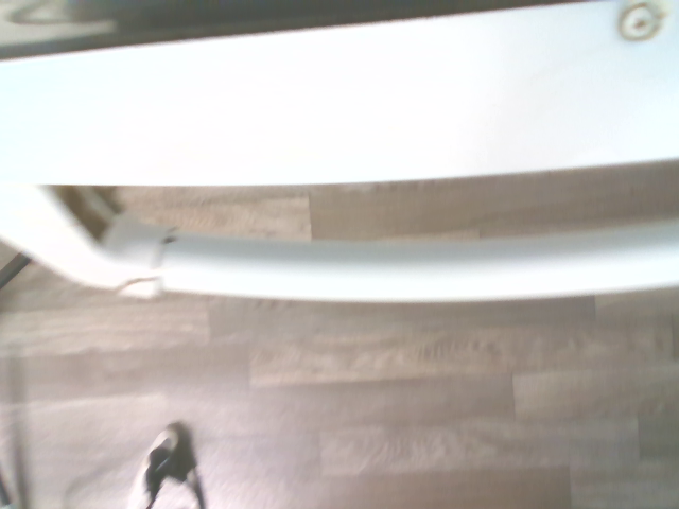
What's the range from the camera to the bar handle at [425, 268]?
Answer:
approximately 0.227m
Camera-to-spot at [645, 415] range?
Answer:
approximately 0.840m
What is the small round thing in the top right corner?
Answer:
A screw head
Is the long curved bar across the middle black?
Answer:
No, it is white.
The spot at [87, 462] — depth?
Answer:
approximately 0.886m
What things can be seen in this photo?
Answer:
A white appliance-like edge with a screw, a curved white bar, a wood-look plank floor, and a small dark object with thin cords or legs near the bottom.
